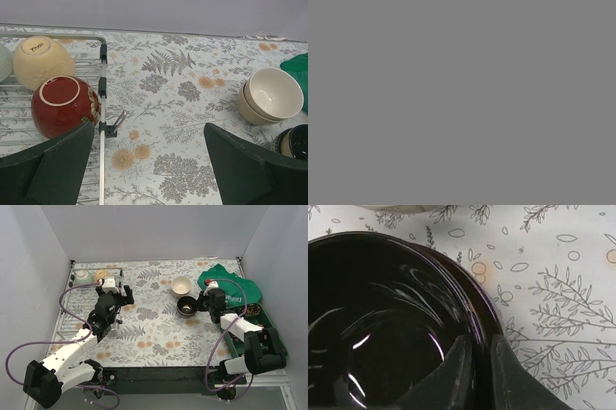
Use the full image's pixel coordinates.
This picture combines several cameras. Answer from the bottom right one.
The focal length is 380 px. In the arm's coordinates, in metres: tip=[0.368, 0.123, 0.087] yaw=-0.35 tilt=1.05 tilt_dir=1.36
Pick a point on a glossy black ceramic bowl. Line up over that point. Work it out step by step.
Glossy black ceramic bowl: pixel (352, 341)
Where the gripper would land: (483, 345)
Error right in the image ~ -0.069 m
Error up in the image ~ 0.003 m
Image right, in the arm's axes = (cos(yaw), sin(yaw)) = (cos(-0.35), sin(-0.35)) = (0.939, -0.343)
Image up, in the arm's axes = (-sin(yaw), cos(yaw)) = (0.343, 0.939)
Move = error right * image right + error up * image up = -0.069 * (0.939, -0.343) + 0.003 * (0.343, 0.939) = (-0.064, 0.026) m
Target = tip + move = (0.368, 0.123) + (-0.064, 0.026) = (0.304, 0.149) m
Distance to move = sqrt((-0.064)**2 + 0.026**2) = 0.069 m
Lined up to begin with (within 0.02 m)? 0.069 >= 0.02, so no
